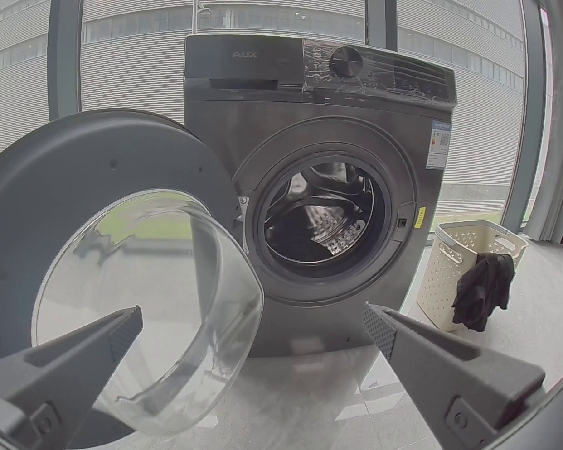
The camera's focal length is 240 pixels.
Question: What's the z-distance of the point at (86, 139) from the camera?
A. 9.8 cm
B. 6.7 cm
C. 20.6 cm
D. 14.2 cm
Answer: D

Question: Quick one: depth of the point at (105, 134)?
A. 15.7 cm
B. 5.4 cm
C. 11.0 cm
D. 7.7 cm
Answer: A

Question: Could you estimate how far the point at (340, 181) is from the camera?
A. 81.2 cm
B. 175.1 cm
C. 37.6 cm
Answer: A

